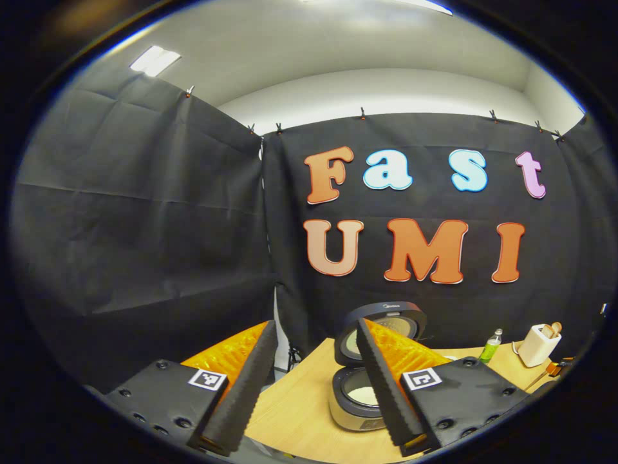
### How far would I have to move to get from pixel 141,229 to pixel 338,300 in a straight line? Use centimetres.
about 93.9 centimetres

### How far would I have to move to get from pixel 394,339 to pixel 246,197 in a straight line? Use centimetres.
about 107.6 centimetres

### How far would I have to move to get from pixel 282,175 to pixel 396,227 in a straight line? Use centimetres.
about 74.6 centimetres

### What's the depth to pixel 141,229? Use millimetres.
about 539 millimetres

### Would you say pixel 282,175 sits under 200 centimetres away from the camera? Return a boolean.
true

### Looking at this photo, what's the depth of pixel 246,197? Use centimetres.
about 106.6 centimetres

